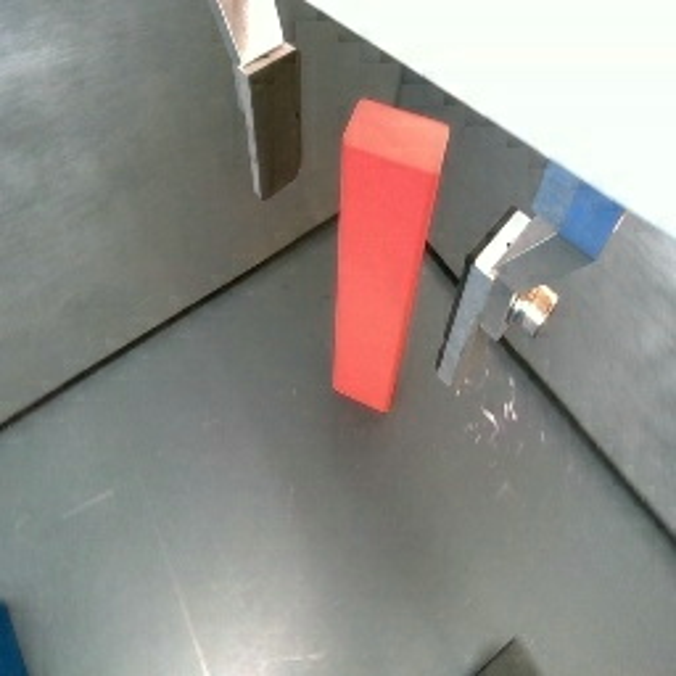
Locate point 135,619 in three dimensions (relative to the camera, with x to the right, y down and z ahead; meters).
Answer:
(-0.107, 0.115, 0.226)

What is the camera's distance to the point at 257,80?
0.115m

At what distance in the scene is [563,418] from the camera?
0.282 m

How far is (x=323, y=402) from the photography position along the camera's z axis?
0.285 m

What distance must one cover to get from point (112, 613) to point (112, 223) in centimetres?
18.3

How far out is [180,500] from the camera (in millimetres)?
254

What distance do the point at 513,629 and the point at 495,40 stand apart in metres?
0.233

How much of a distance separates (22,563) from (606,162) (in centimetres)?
30.4

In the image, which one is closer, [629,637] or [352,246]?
[352,246]

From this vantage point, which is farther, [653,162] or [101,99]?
[101,99]

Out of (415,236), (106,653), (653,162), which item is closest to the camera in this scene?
(653,162)

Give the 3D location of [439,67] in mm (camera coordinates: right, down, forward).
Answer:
(21, -40, 80)

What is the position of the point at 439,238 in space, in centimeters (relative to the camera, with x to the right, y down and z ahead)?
(8.8, -6.2, 33.3)

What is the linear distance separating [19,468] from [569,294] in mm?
369

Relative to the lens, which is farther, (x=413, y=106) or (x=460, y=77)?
(x=413, y=106)

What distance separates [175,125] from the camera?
0.949ft

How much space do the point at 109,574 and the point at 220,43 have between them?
0.273 meters

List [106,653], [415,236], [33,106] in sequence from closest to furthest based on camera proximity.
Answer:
[415,236] < [106,653] < [33,106]

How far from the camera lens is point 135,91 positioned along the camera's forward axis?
27.6 centimetres

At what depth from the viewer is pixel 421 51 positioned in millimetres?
80

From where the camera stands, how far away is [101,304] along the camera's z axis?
28.3 cm

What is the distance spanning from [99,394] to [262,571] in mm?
148

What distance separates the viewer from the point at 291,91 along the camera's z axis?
122 millimetres
